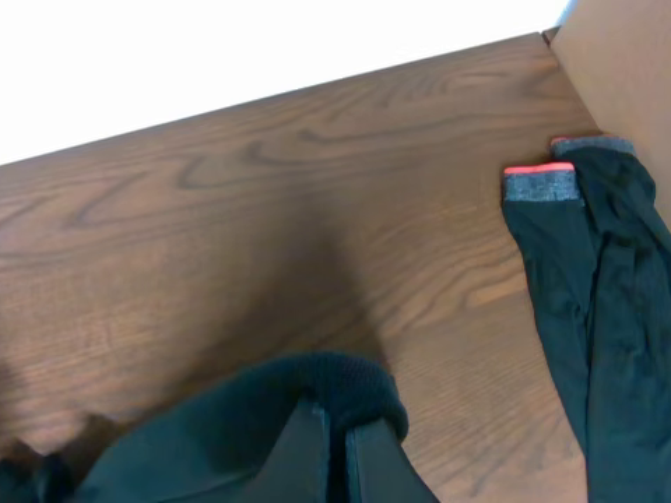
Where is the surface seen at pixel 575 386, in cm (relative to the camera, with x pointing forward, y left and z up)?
(49.0, -26.2, -14.7)

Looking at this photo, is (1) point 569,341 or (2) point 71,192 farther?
(2) point 71,192

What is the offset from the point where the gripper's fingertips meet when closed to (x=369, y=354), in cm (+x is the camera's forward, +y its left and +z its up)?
(40.7, -3.8, -7.9)

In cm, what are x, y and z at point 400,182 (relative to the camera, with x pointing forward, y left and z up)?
(57.4, -8.3, 8.8)

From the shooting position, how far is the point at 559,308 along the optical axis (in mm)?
515

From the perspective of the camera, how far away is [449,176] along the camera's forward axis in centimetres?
57.9

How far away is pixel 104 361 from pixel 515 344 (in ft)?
1.489

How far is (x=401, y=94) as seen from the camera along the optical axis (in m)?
0.620

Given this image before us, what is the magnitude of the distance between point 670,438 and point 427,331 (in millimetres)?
268

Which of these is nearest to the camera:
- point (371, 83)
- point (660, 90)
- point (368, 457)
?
point (368, 457)

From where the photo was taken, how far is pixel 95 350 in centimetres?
49.5

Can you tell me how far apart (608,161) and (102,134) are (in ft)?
2.041

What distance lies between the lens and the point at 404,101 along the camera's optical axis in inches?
24.26

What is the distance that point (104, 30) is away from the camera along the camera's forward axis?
1.442 ft

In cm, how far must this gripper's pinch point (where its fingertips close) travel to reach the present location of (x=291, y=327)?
42.0

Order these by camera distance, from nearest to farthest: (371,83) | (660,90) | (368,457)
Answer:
(368,457) → (660,90) → (371,83)

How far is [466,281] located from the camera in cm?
53.3

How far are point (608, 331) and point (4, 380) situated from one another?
658 mm

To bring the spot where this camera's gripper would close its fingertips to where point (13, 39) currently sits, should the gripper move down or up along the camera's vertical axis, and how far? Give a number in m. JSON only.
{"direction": "up", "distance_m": 0.231}

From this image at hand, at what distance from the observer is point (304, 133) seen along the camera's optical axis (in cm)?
59.4

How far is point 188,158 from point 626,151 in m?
0.546

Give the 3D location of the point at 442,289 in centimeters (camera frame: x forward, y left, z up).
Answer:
(52.9, -12.5, -4.5)

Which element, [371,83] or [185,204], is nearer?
[185,204]

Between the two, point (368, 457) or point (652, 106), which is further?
point (652, 106)

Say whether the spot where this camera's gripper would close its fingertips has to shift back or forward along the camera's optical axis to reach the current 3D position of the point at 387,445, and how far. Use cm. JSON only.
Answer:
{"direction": "back", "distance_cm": 2.9}

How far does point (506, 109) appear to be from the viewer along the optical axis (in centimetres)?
61.7

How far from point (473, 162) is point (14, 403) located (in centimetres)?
59.5
